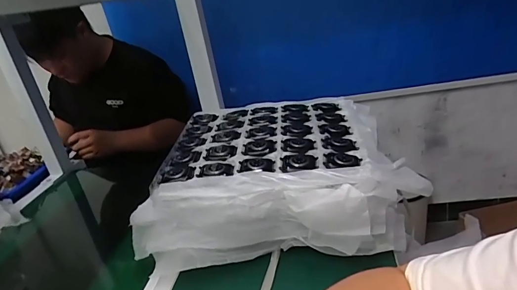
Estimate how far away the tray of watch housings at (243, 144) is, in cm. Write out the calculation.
Opposite edges: (152, 181), (362, 156)
Real span ~ 31.8 cm
Span in the image = sqrt((362 - 152)**2 + (181 - 156)**2) = 211 px
Focal length ~ 360 px
Distance from the camera = focal length * real span / span in the image = 360 * 31.8 / 211 = 54.3 cm
